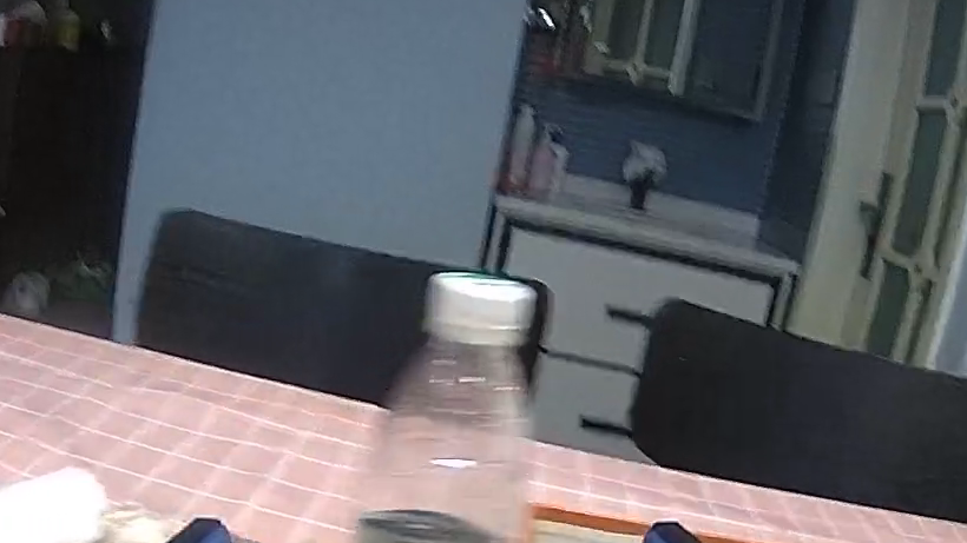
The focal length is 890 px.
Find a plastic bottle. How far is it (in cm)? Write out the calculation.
Location: (442, 490)
Edges: (362, 510), (521, 536)
Apparent size = √((521 - 362)² + (536 - 510)²) = 161 px
Actual size ≈ 6.0 cm
Depth = focal length · actual size / apparent size = 890 · 6.0 / 161 = 33.2 cm
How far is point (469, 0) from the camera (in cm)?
194.7
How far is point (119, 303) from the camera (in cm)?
227.0
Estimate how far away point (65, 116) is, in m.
3.09
